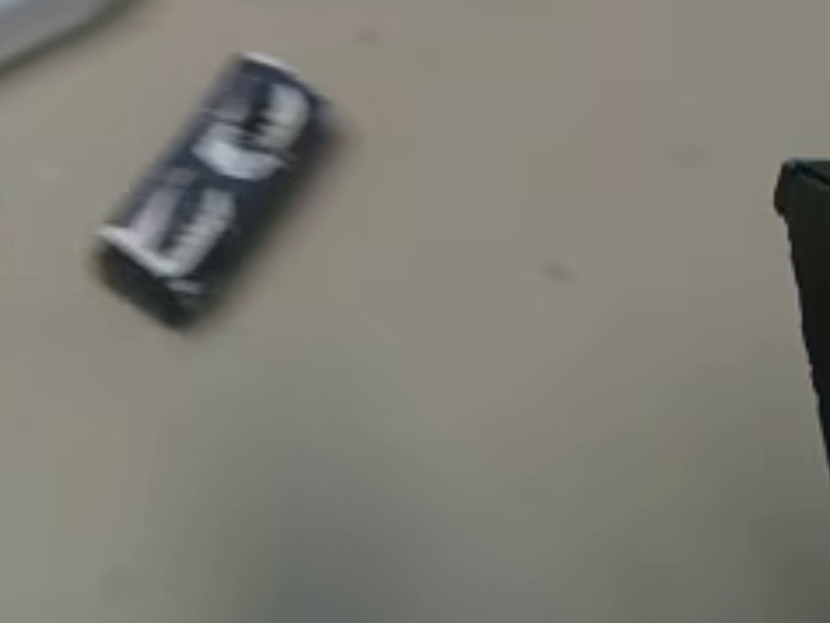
For a two-finger grasp, how wide is the cylinder at x=218, y=194? Answer: 0.8 in
Determine the length of the cylinder at x=218, y=194. Answer: 1.7 in
